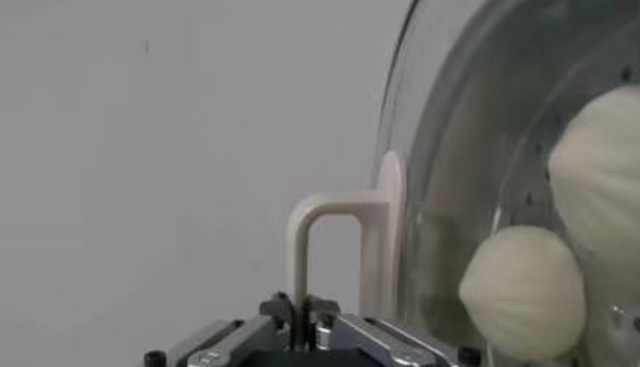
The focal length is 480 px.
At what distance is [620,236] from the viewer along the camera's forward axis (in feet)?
0.653

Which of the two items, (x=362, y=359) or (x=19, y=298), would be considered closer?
(x=362, y=359)

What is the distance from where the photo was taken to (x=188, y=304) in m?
0.509

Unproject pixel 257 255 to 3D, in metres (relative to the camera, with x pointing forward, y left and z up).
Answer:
(0.516, 0.070, -0.079)

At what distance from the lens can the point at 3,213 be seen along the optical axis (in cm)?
48.1

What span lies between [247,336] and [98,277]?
15.27 inches

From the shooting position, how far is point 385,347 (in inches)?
6.39

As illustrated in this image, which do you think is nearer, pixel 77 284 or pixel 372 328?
pixel 372 328

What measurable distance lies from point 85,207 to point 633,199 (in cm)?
47.7

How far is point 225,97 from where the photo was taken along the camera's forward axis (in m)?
0.500

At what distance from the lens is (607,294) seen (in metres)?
0.248

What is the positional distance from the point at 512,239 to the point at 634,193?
0.345 ft

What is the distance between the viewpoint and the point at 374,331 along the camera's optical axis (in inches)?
7.22

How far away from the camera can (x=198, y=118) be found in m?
0.498

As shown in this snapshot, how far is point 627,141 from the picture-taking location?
192 mm

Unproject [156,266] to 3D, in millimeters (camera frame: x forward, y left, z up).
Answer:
(502, 180, -91)

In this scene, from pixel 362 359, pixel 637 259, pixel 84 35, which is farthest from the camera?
pixel 84 35

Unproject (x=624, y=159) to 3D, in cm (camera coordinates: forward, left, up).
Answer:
(19.2, -11.5, 0.9)

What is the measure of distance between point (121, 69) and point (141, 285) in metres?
0.234

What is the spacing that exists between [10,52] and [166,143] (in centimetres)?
19.0

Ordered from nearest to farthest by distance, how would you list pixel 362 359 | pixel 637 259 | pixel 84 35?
pixel 362 359, pixel 637 259, pixel 84 35

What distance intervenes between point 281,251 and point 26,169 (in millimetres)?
291

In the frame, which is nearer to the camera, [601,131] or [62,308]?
[601,131]
